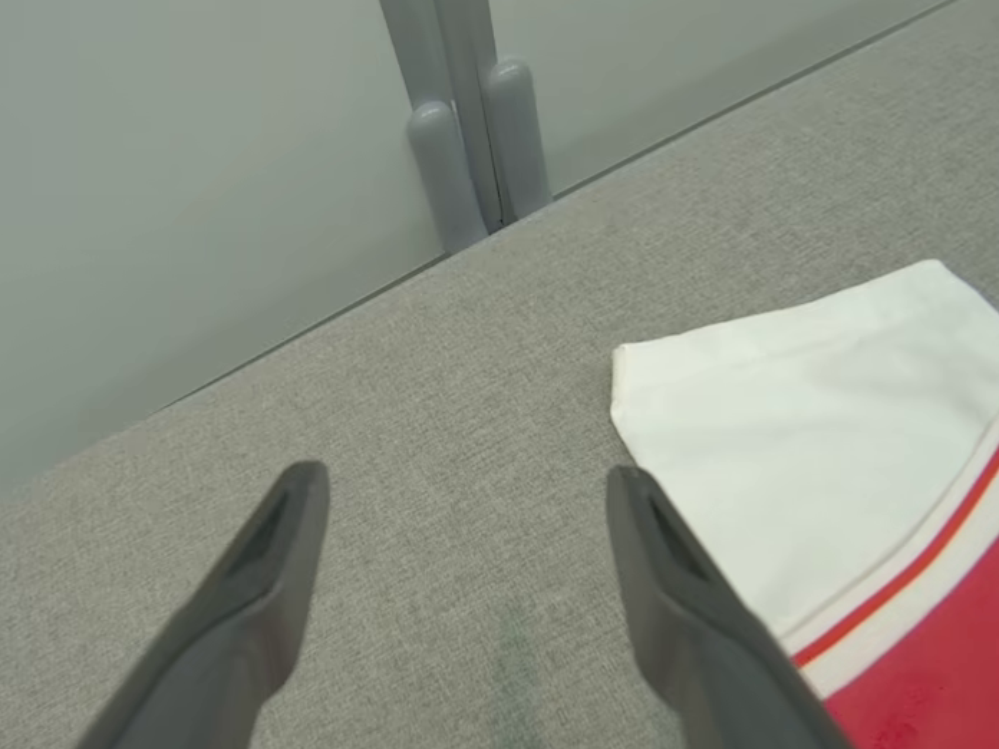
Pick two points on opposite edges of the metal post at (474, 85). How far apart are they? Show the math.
True size ≈ 9.8 cm
Edge pixels: (409, 101), (528, 73)
Size in pixels = sqrt((528 - 409)^2 + (101 - 73)^2) = 122 px
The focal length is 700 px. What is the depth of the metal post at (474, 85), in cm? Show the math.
Distance = focal length * true size / size in pixels = 700 * 9.8 / 122 = 56.2 cm
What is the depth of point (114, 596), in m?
0.256
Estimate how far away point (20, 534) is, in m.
0.283
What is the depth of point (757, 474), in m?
0.222
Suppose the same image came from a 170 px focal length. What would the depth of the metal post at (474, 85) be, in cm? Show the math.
Distance = focal length * true size / size in pixels = 170 * 9.8 / 122 = 13.7 cm
